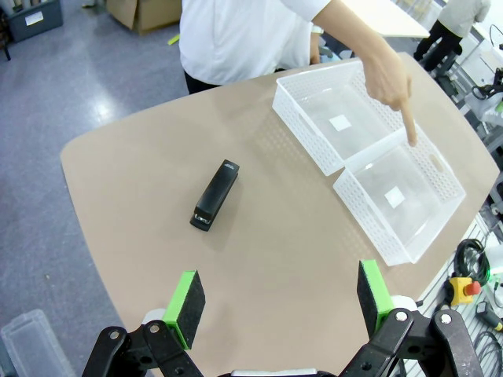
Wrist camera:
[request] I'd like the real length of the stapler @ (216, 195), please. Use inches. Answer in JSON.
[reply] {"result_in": 4.7}
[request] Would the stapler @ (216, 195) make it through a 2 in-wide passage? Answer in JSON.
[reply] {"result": true}
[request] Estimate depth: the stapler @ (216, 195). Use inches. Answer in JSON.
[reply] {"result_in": 16.6}
